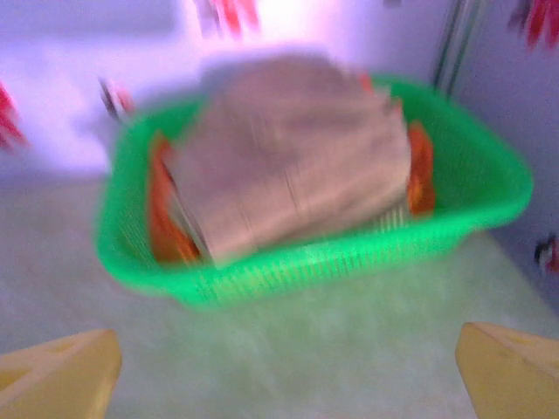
Work out how far the spot at 120,139 is from the camera's viewpoint.
(A) 364 millimetres
(B) 650 millimetres

A

how far the spot at 120,139 from the spot at 454,87
(A) 660 millimetres
(B) 998 millimetres
(C) 437 millimetres

C

Given the spot at 323,271 and the spot at 146,119, return the one farther from the camera.
(A) the spot at 146,119
(B) the spot at 323,271

A

